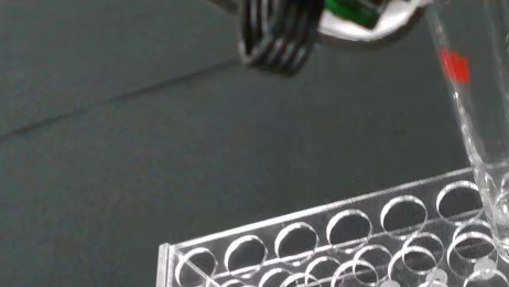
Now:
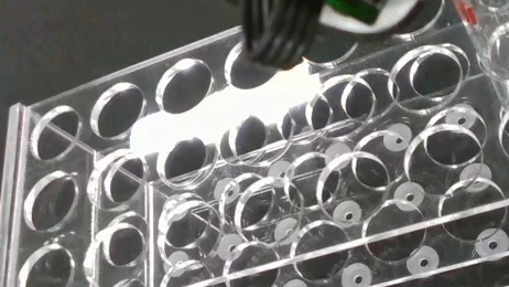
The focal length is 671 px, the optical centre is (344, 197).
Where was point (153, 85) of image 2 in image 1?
[272, 239]
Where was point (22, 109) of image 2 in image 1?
[169, 248]
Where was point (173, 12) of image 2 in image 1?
[256, 161]
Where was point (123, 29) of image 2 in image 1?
[214, 170]
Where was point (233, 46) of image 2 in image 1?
[331, 216]
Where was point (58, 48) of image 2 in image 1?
[157, 180]
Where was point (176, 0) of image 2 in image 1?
[259, 152]
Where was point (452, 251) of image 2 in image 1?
out of view
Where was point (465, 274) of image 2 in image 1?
out of view
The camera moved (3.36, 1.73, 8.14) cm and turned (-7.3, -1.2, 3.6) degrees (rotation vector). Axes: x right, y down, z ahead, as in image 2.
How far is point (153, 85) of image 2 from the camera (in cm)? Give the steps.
In image 1: (272, 239)
Lens distortion: small
With the camera's turn undone = (272, 239) rotated by (7.3, 1.2, -3.6) degrees = (286, 157)
Parallax in x = 286 - 153 = 133 px
Pixels from centre = 286 - 344 = -58 px
Depth = (focal length * move right - pixels from centre * move ahead) / parallax = (671 * 3.36 - (-58) * 8.14) / 133 = (2254.56 - (-472.12)) / 133 = 2726.68 / 133 = 20.5 cm
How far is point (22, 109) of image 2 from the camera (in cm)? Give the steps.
In image 1: (169, 248)
Lens distortion: small
With the camera's turn undone = (169, 248) rotated by (7.3, 1.2, -3.6) degrees = (185, 173)
Parallax in x = 185 - 22 = 163 px
Pixels from centre = 185 - 344 = -159 px
Depth = (focal length * move right - pixels from centre * move ahead) / parallax = (671 * 3.36 - (-159) * 8.14) / 163 = (2254.56 - (-1294.26)) / 163 = 3548.82 / 163 = 21.8 cm
